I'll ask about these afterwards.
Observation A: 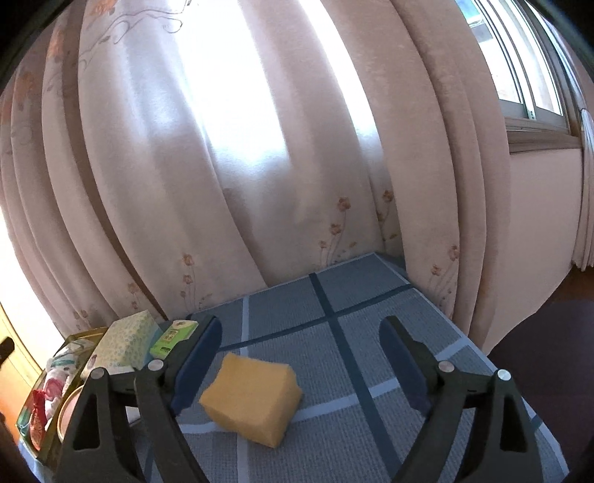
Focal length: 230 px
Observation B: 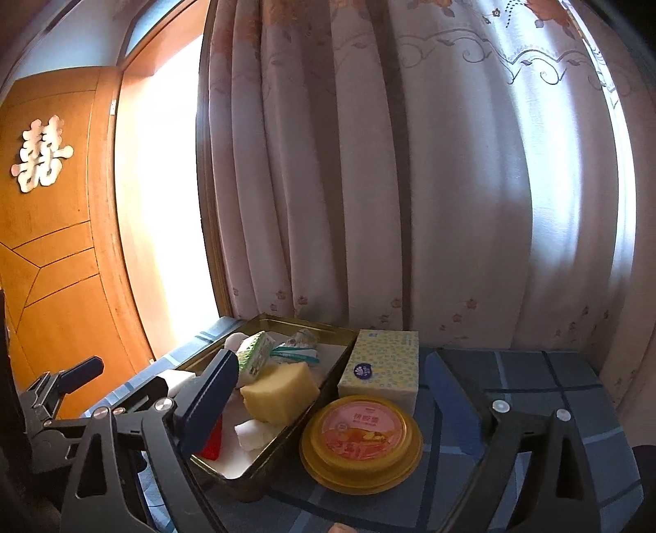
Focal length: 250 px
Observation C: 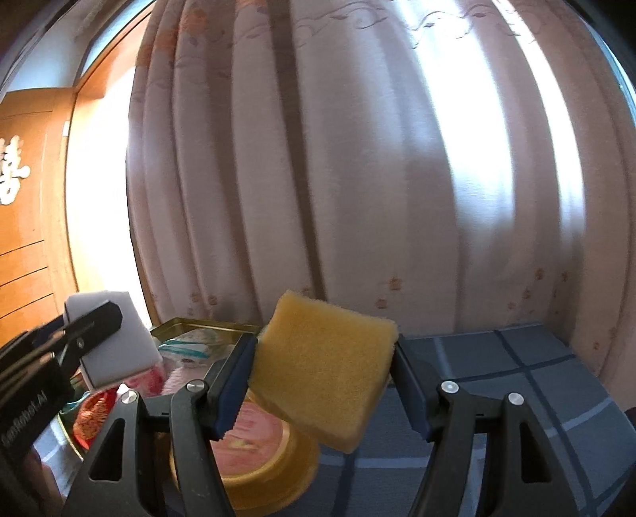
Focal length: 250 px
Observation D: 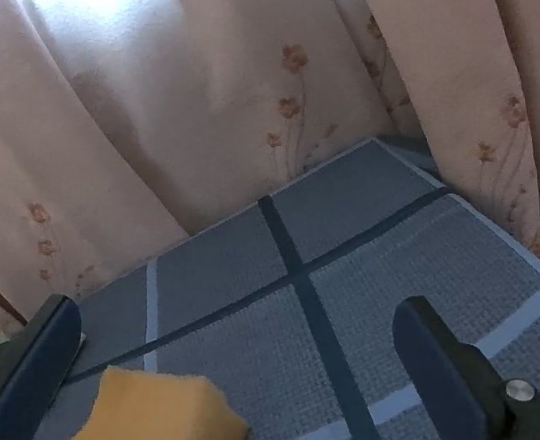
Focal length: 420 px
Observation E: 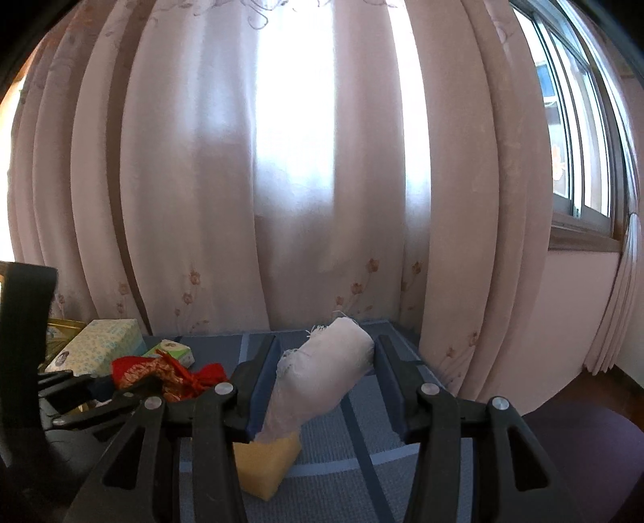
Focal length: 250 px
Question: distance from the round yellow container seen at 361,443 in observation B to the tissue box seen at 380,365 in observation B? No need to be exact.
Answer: 12 cm

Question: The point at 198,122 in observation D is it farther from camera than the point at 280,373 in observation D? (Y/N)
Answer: Y

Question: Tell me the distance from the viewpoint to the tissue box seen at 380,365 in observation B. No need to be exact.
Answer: 29 cm

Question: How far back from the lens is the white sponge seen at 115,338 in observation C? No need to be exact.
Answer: 10 cm

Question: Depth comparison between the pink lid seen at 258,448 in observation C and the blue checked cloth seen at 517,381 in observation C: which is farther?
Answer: the blue checked cloth

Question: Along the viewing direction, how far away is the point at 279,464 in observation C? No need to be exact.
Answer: 12 cm

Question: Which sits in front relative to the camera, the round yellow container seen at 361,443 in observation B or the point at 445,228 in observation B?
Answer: the round yellow container seen at 361,443 in observation B

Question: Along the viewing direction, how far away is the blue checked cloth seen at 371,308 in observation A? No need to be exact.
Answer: 24 cm

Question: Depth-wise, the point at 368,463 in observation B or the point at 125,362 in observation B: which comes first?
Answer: the point at 368,463 in observation B

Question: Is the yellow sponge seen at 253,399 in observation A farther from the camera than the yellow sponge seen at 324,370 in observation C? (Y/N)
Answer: Y

